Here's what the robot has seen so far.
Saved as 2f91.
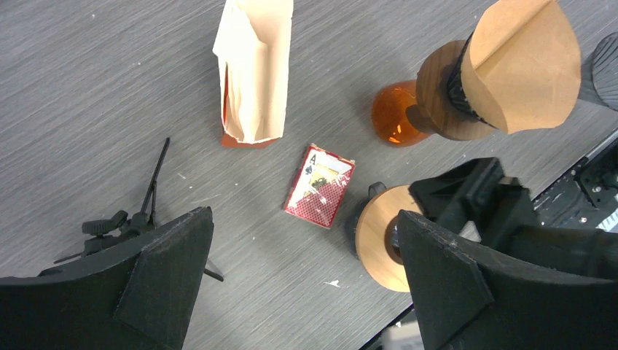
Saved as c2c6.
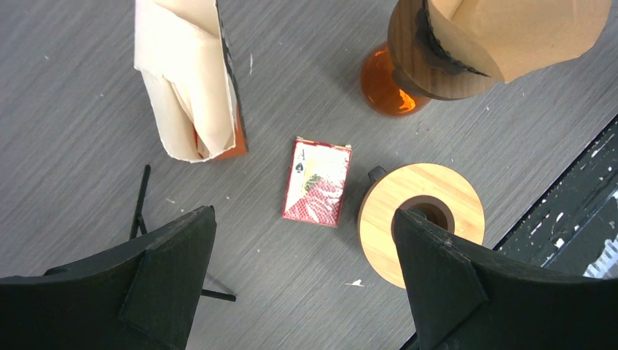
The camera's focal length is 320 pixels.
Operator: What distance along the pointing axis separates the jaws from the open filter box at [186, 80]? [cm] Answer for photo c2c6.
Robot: 13.8 cm or so.
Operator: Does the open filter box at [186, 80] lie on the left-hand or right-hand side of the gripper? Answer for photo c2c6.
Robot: Left, no doubt.
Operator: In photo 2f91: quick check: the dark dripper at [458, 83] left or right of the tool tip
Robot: My answer: right.
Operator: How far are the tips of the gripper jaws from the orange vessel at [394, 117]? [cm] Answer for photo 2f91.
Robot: It measures 28.6 cm.
